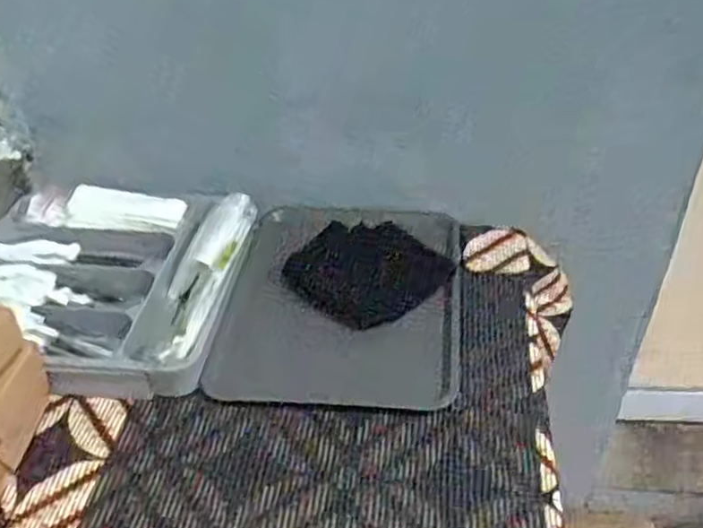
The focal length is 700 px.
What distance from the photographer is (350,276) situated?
91.4cm

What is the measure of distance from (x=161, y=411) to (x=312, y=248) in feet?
0.910

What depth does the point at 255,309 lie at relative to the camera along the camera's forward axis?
0.898 metres

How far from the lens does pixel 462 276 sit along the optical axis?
931mm

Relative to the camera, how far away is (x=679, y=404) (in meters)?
1.684

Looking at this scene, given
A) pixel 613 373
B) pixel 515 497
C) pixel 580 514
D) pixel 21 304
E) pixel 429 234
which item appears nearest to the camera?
pixel 515 497

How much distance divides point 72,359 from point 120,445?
115 mm

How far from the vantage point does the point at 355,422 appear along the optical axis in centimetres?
73.9

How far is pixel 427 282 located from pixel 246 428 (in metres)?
0.323

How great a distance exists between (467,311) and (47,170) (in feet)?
2.242

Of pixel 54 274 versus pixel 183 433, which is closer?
pixel 183 433

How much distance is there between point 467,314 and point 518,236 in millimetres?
166

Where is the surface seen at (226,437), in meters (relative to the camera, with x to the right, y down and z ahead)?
(-0.130, 0.180, 0.724)

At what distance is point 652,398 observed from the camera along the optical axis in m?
1.671

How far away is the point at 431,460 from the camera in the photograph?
703 mm

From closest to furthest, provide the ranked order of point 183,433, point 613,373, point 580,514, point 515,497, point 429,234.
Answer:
point 515,497 → point 183,433 → point 429,234 → point 613,373 → point 580,514

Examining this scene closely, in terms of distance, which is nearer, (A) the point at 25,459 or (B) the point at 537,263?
(A) the point at 25,459

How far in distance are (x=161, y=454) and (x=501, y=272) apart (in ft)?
1.612

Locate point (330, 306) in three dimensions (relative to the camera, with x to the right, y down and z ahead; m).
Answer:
(-0.027, 0.055, 0.915)

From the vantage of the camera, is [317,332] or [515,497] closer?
[515,497]

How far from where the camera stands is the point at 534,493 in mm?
670

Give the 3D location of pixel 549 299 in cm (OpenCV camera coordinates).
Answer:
(31.7, 5.7, 110.6)

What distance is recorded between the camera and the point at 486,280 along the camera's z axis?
3.068 ft
